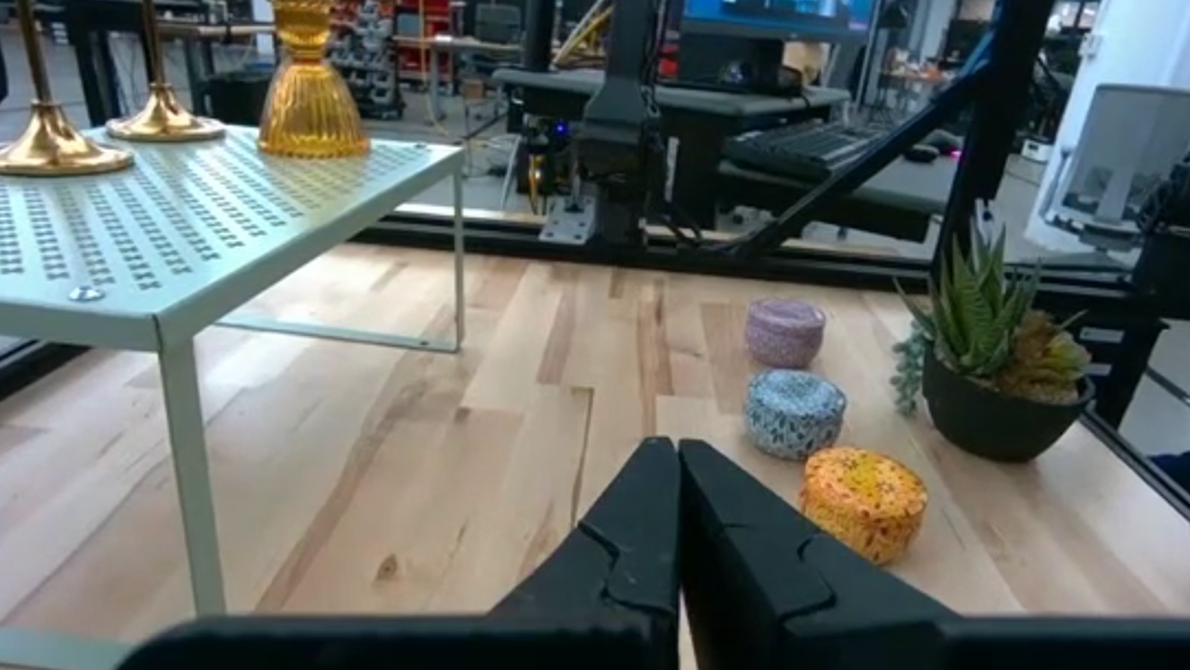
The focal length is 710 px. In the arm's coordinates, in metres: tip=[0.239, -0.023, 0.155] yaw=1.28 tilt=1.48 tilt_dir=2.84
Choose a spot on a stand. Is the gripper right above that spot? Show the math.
Stand: at (146, 220)
Where the gripper would land: below the picture
Error right in the picture ≈ -0.205 m
Error up in the picture ≈ 0.200 m
Picture right, in the arm's axes = (cos(yaw), sin(yaw)) = (cos(1.28), sin(1.28)) = (0.287, 0.958)
Picture up, in the arm's axes = (-sin(yaw), cos(yaw)) = (-0.958, 0.287)
Move = error right * picture right + error up * picture up = -0.205 * (0.287, 0.958) + 0.200 * (-0.958, 0.287) = (-0.250, -0.139) m
Goal = tip + move = (0.239, -0.023) + (-0.250, -0.139) = (-0.011, -0.162) m
Length of the move = sqrt((-0.250)^2 + (-0.139)^2) = 0.286 m
Lined up (within 0.02 m)? 0.286 >= 0.02, so no
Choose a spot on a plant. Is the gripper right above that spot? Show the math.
Plant: at (995, 361)
Where the gripper would land: below the picture
Error right in the picture ≈ 0.240 m
Error up in the picture ≈ 0.307 m
Picture right, in the arm's axes = (cos(yaw), sin(yaw)) = (cos(1.28), sin(1.28)) = (0.287, 0.958)
Picture up, in the arm's axes = (-sin(yaw), cos(yaw)) = (-0.958, 0.287)
Move = error right * picture right + error up * picture up = 0.240 * (0.287, 0.958) + 0.307 * (-0.958, 0.287) = (-0.225, 0.318) m
Goal = tip + move = (0.239, -0.023) + (-0.225, 0.318) = (0.014, 0.295) m
Length of the move = sqrt((-0.225)^2 + 0.318^2) = 0.390 m
Lined up (within 0.02 m)? 0.390 >= 0.02, so no
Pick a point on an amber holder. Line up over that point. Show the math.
Amber holder: at (310, 86)
Where the gripper would land: below the picture
Error right in the picture ≈ -0.201 m
Error up in the picture ≈ 0.378 m
Picture right, in the arm's axes = (cos(yaw), sin(yaw)) = (cos(1.28), sin(1.28)) = (0.287, 0.958)
Picture up, in the arm's axes = (-sin(yaw), cos(yaw)) = (-0.958, 0.287)
Move = error right * picture right + error up * picture up = -0.201 * (0.287, 0.958) + 0.378 * (-0.958, 0.287) = (-0.420, -0.084) m
Goal = tip + move = (0.239, -0.023) + (-0.420, -0.084) = (-0.181, -0.107) m
Length of the move = sqrt((-0.420)^2 + (-0.084)^2) = 0.428 m
Lined up before moving (within 0.02 m)? 0.428 >= 0.02, so no
